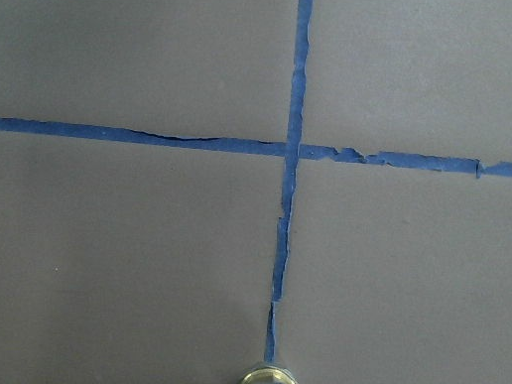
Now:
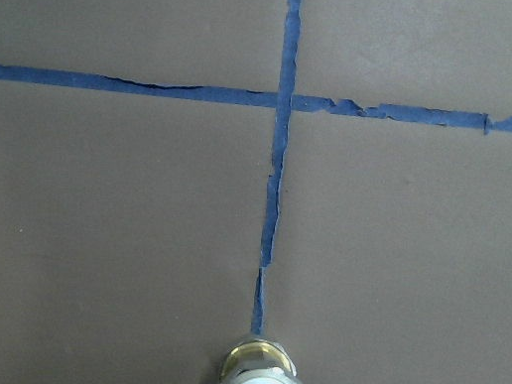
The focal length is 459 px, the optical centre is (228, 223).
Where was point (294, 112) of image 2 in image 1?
[301, 160]
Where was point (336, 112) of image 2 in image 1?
[340, 160]
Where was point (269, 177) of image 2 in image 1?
[279, 219]
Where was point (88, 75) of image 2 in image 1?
[116, 129]
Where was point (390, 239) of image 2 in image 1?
[391, 275]
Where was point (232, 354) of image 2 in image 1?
[245, 379]
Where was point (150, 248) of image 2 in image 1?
[172, 284]
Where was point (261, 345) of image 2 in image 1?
[272, 371]
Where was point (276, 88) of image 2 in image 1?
[284, 139]
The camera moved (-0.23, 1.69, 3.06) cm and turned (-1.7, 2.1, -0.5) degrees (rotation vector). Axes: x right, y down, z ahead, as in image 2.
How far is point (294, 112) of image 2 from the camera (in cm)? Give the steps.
Same point in image 1: (301, 160)
Lens distortion: small
Without the rotation = (301, 160) rotated by (1.7, -2.1, 0.5) degrees = (285, 147)
Disparity in y = 147 - 112 = 35 px
Pixels from centre = 147 - 223 = -76 px
Depth = (focal length · move down - pixels from centre · move ahead) / disparity = (459 · 1.69 - (-76) · 3.06) / 35 = (775.71 - (-232.56)) / 35 = 1008.27 / 35 = 28.8 cm
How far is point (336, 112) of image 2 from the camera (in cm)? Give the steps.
Same point in image 1: (340, 160)
Lens distortion: small
Without the rotation = (340, 160) rotated by (1.7, -2.1, 0.5) degrees = (323, 148)
Disparity in y = 148 - 112 = 36 px
Pixels from centre = 148 - 223 = -75 px
Depth = (focal length · move down - pixels from centre · move ahead) / disparity = (459 · 1.69 - (-75) · 3.06) / 36 = (775.71 - (-229.5)) / 36 = 1005.21 / 36 = 27.9 cm
